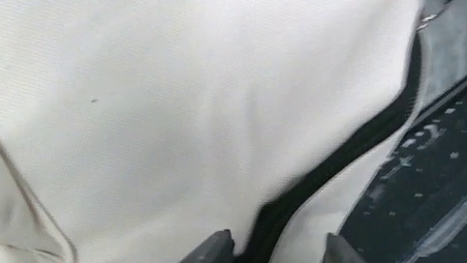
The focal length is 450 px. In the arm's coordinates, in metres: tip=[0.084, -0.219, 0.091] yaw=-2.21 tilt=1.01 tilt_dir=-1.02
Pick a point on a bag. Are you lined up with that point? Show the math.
Bag: at (134, 94)
Going straight down, the gripper lands at: (201, 227)
Error right in the image ≈ -0.038 m
Error up in the image ≈ 0.054 m
Image right, in the arm's axes = (cos(yaw), sin(yaw)) = (cos(-2.21), sin(-2.21)) = (-0.597, -0.803)
Image up, in the arm's axes = (-sin(yaw), cos(yaw)) = (0.803, -0.597)
Move = error right * image right + error up * image up = -0.038 * (-0.597, -0.803) + 0.054 * (0.803, -0.597) = (0.066, -0.002) m
New position = tip + move = (0.084, -0.219) + (0.066, -0.002) = (0.150, -0.221) m
Length of the move = sqrt(0.066^2 + (-0.002)^2) = 0.066 m
Lined up (within 0.02 m)? 0.066 >= 0.02, so no
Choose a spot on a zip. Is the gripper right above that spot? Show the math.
Zip: at (274, 228)
Going straight down, the gripper lands at: (201, 227)
Error right in the image ≈ 0.015 m
Error up in the image ≈ 0.002 m
Image right, in the arm's axes = (cos(yaw), sin(yaw)) = (cos(-2.21), sin(-2.21)) = (-0.597, -0.803)
Image up, in the arm's axes = (-sin(yaw), cos(yaw)) = (0.803, -0.597)
Move = error right * image right + error up * image up = 0.015 * (-0.597, -0.803) + 0.002 * (0.803, -0.597) = (-0.007, -0.013) m
New position = tip + move = (0.084, -0.219) + (-0.007, -0.013) = (0.077, -0.232) m
Length of the move = sqrt((-0.007)^2 + (-0.013)^2) = 0.015 m
Lined up (within 0.02 m)? 0.015 < 0.02, so yes
